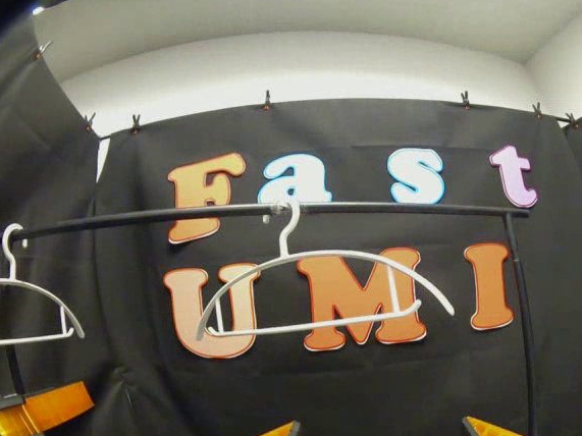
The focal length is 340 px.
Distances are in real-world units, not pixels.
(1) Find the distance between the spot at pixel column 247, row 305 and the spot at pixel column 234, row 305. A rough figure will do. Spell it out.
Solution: Four centimetres.
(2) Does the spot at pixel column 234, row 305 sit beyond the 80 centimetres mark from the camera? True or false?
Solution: True.
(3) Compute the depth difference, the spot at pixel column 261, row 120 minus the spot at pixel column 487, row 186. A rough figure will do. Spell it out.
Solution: Twenty-one centimetres.
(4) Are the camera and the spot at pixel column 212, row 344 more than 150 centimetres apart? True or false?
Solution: False.
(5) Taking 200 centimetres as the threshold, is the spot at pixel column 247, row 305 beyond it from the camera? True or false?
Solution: False.
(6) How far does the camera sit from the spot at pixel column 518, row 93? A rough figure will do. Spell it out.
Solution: One hundred eighty-two centimetres.
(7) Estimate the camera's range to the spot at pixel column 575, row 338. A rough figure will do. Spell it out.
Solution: Seventy-nine centimetres.
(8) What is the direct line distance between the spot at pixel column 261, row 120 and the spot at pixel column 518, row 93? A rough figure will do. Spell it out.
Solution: One hundred eighty-nine centimetres.
